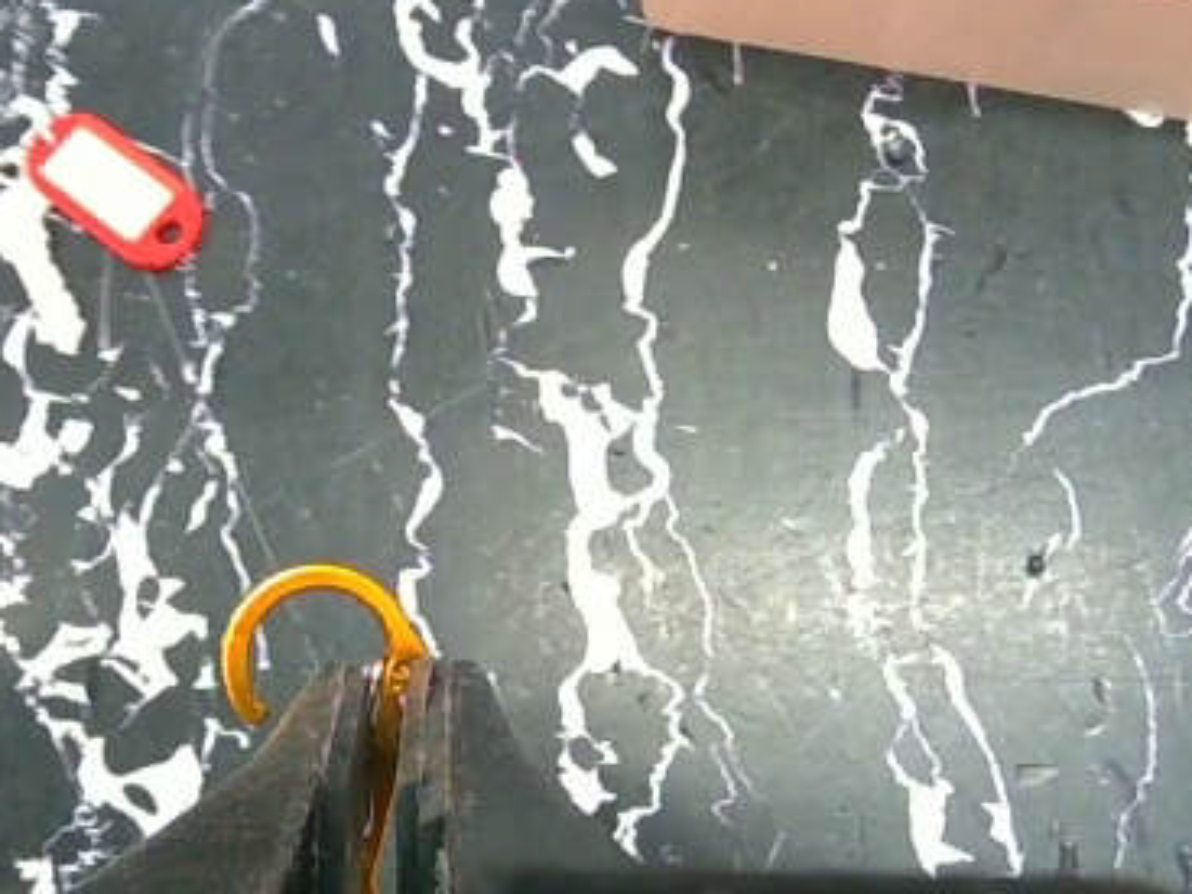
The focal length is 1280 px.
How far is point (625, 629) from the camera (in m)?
0.255
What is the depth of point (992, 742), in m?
0.238
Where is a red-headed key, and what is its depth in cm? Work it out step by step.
Position in the image: (95, 173)
Endpoints: (87, 228), (145, 154)
Apparent size = √((145 - 87)² + (228 - 154)²) = 94 px
Physical size ≈ 2.2 cm
Depth = focal length × physical size / apparent size = 1280 × 2.2 / 94 = 30.0 cm
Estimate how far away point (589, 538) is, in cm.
26.0
